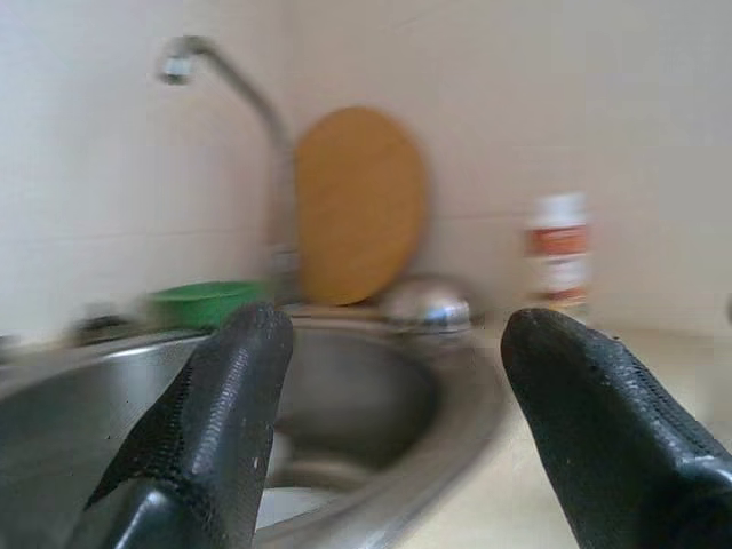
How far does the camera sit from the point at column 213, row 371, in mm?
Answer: 69 mm
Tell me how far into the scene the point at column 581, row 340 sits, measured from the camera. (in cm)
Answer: 7.8 cm
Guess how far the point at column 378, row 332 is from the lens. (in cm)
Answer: 52.6 cm
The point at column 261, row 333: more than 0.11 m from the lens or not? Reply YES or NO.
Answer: NO
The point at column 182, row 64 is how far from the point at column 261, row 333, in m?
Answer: 0.489 m
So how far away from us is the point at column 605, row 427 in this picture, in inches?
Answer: 2.6 in
